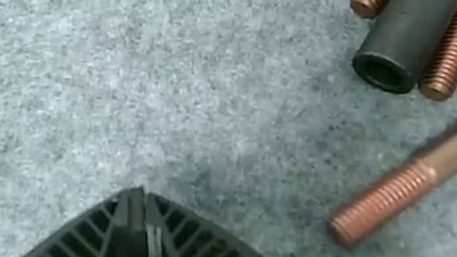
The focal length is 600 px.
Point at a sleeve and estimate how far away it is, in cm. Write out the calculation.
Pixel: (408, 28)
Opposite edges: (382, 12), (439, 45)
Size in the image = √((439 - 382)² + (45 - 12)²) = 66 px
Physical size ≈ 1.8 cm
Distance from the camera = focal length · physical size / size in the image = 600 · 1.8 / 66 = 16.4 cm
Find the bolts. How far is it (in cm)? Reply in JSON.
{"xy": [448, 159], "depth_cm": 15.4}
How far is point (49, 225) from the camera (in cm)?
15.9
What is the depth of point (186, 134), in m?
0.168
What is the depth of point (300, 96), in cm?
17.2
